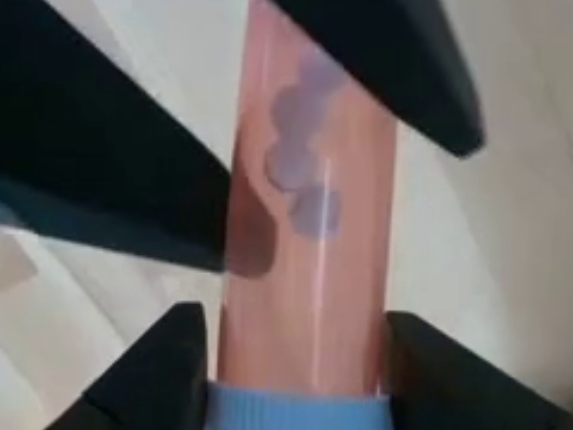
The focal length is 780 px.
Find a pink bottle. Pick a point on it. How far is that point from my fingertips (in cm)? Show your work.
Where the fingertips would meet: pixel (308, 346), depth ≈ 11.0 cm
Pink bottle: pixel (302, 404), depth ≈ 9.5 cm
Forward = object depth − fingertip depth = 9.5 − 11.0 = -1.5 cm
Right of the fingertips ≈ -0.2 cm
Down from the fingertips ≈ 0.5 cm
Distance = √(forward² + right² + down²) = √((-1.5)² + (-0.2)² + 0.5²) = 1.6 cm
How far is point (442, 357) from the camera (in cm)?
8.7
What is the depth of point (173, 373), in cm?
8.2
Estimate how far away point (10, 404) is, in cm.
41.1
